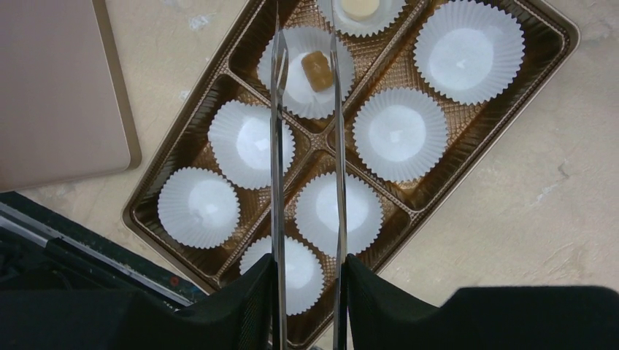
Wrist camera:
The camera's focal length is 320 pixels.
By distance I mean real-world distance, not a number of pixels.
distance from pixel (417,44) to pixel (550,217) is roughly 187 millimetres
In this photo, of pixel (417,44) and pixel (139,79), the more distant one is pixel (139,79).
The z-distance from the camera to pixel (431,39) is 240 millimetres.
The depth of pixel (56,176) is 343 millimetres.
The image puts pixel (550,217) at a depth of 270 millimetres.
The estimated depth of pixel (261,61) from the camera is 258 millimetres.
